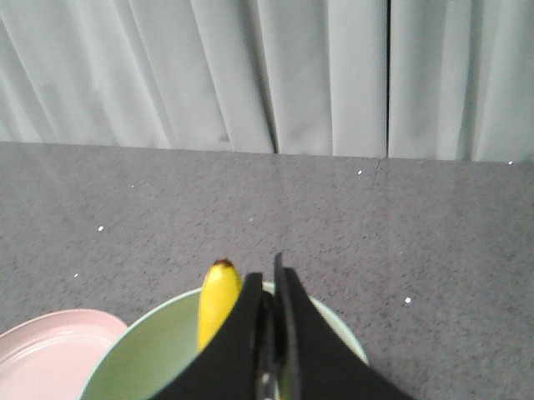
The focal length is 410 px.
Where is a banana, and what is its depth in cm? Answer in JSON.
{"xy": [221, 287], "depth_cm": 31.8}
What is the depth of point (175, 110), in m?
0.767
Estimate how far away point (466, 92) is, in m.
0.589
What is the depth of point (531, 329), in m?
0.384
